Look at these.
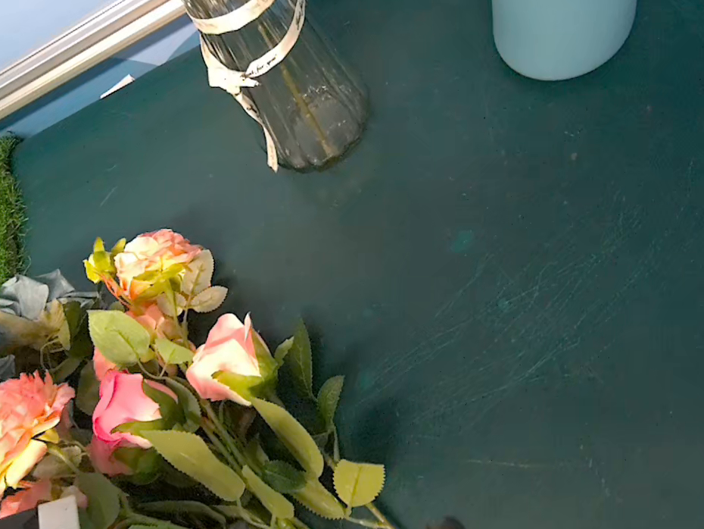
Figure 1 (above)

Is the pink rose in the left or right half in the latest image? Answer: left
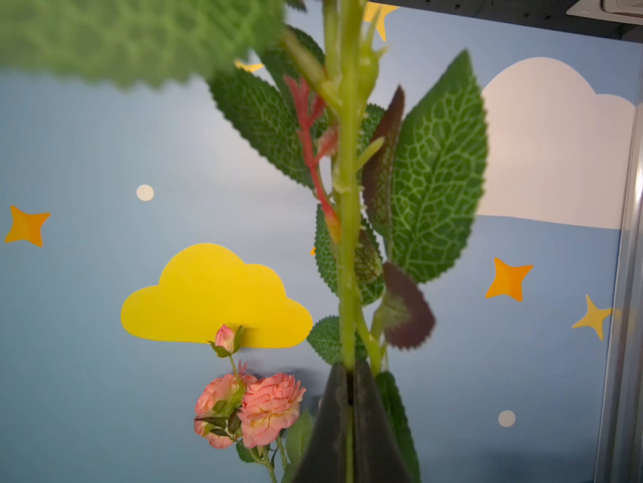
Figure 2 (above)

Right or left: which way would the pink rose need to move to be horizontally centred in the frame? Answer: right
